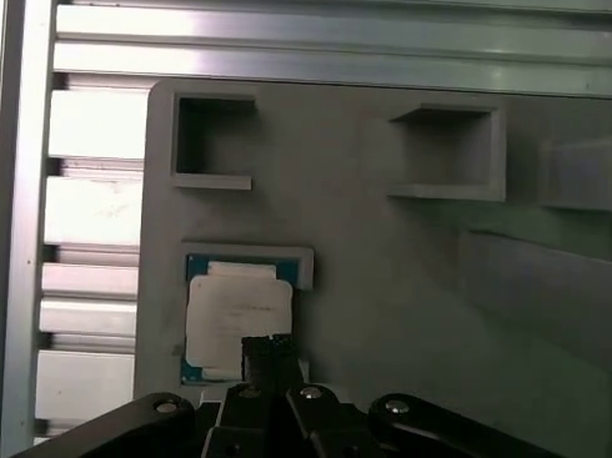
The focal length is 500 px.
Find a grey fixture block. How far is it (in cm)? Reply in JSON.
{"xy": [588, 174], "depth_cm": 19.2}
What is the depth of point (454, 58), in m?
0.23
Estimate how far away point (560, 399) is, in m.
0.22
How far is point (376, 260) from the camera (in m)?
0.22
